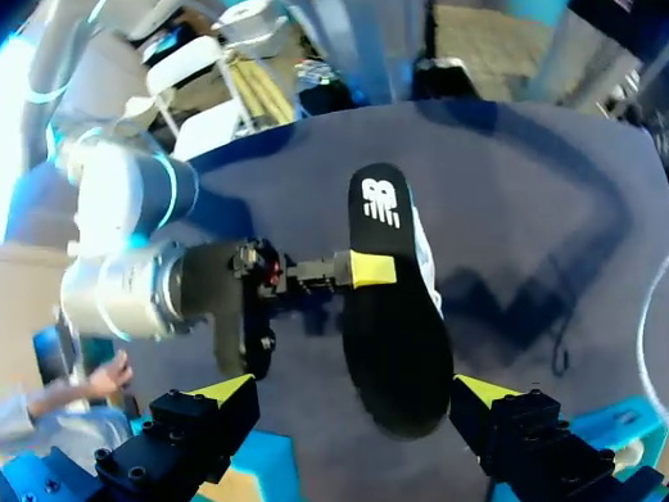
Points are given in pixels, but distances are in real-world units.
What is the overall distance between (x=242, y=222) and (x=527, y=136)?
598 millimetres

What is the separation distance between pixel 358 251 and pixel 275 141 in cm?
41.8

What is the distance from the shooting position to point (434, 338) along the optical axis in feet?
0.650

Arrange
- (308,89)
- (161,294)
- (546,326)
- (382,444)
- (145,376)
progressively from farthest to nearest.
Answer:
1. (308,89)
2. (145,376)
3. (382,444)
4. (546,326)
5. (161,294)

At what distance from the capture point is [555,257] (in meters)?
0.358

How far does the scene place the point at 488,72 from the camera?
3.915ft

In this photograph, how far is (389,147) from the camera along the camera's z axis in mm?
469

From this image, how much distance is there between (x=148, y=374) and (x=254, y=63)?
7.017ft

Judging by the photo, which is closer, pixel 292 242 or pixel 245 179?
pixel 292 242

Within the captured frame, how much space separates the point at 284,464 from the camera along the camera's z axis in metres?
0.383

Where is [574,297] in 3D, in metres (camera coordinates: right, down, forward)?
(0.422, 0.070, 0.335)

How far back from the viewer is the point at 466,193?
0.420m

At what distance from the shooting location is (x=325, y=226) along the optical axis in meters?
0.478

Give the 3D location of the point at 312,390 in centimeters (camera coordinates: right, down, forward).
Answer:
(-4.3, 24.8, 43.8)

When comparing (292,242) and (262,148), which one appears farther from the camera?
(262,148)

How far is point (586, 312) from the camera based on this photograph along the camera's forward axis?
0.321m

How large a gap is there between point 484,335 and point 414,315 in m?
0.261

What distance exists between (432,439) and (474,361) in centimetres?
16.1

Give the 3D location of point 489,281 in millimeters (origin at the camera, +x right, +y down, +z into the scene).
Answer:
(252, 46, 387)

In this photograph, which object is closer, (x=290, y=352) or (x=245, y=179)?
(x=290, y=352)

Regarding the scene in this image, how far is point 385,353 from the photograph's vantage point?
0.666 ft

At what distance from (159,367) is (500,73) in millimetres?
2111

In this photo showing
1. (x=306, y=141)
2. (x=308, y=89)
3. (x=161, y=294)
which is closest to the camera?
(x=161, y=294)
